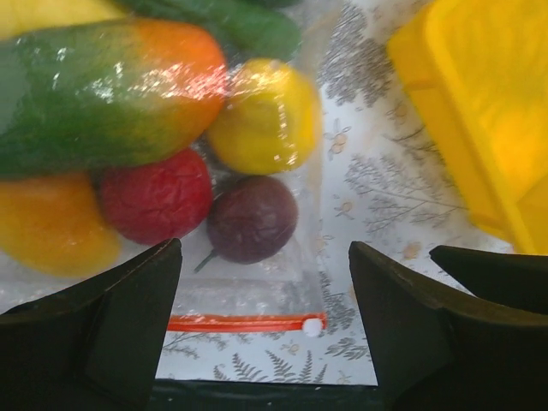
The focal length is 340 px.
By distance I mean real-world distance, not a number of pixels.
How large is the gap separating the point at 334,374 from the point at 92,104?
0.321m

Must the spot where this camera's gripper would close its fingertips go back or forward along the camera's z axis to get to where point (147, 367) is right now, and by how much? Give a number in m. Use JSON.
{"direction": "back", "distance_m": 0.039}

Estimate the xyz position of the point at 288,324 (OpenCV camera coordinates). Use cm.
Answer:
(1.6, 8.3, 24.2)

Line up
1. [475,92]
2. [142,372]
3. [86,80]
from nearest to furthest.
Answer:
[142,372], [86,80], [475,92]

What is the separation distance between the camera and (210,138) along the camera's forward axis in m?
0.201

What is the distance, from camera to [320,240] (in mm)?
292

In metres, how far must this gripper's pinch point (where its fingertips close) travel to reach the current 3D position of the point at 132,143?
0.079

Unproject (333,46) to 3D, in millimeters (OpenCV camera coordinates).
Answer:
(50, -123, 253)

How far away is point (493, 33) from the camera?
289 millimetres

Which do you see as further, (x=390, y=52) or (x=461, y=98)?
(x=390, y=52)

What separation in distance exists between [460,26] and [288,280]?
25.8 cm

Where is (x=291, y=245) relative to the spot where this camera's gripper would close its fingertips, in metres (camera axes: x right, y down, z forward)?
(0.022, 0.013, 0.136)

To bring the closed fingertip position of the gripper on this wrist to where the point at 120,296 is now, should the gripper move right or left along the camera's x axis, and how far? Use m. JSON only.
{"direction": "left", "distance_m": 0.038}

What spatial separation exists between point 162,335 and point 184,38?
0.421 feet

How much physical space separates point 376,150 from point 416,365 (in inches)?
8.98

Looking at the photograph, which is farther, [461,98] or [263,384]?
[263,384]

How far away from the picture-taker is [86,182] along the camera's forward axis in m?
0.189

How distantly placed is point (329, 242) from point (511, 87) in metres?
0.225

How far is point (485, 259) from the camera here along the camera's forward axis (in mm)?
211

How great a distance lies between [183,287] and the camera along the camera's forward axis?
0.871 ft

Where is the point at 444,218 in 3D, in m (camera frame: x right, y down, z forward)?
(0.174, 0.010, 0.328)

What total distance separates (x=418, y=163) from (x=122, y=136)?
25.2 centimetres

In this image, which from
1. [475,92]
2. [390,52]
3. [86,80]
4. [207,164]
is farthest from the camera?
[475,92]

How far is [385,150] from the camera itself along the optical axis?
28.9 cm

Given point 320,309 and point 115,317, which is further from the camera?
point 320,309

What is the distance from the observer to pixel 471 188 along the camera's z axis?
0.292 meters

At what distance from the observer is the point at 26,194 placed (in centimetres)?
17.6
